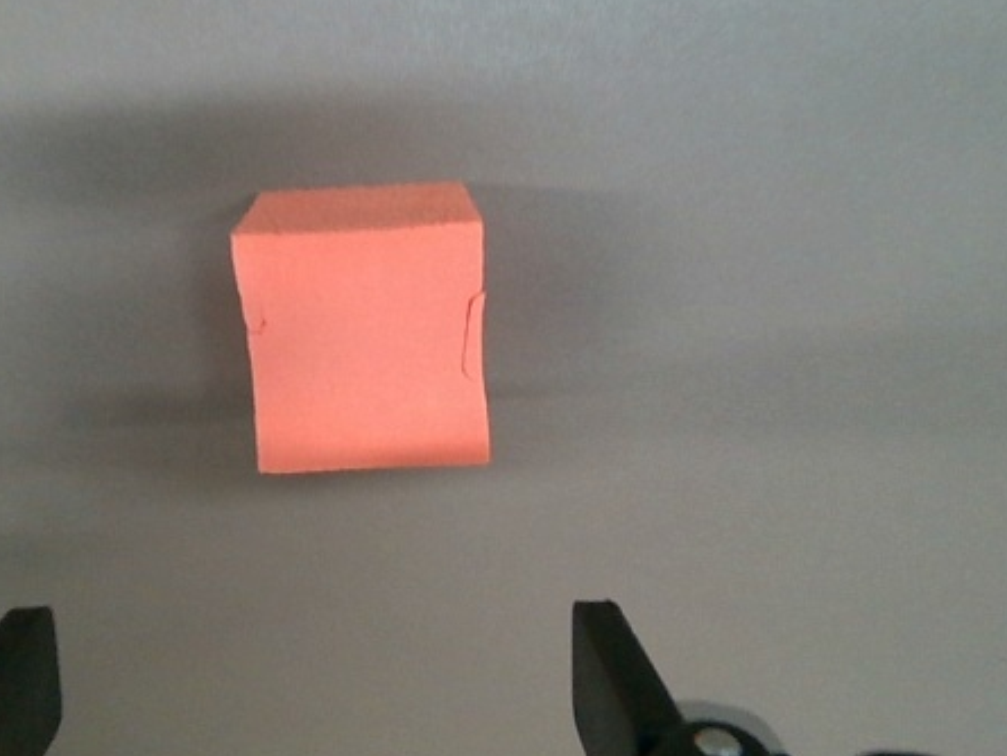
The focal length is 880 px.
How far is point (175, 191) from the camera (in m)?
0.260
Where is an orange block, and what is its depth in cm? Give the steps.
Position in the image: (363, 329)
Endpoints: (246, 334), (483, 322)
Size in the image = √((483 - 246)² + (334 - 322)²) = 237 px
True size ≈ 5.9 cm
Depth = focal length · true size / size in the image = 880 · 5.9 / 237 = 21.9 cm
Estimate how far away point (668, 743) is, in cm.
10.9
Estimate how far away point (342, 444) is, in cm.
22.7
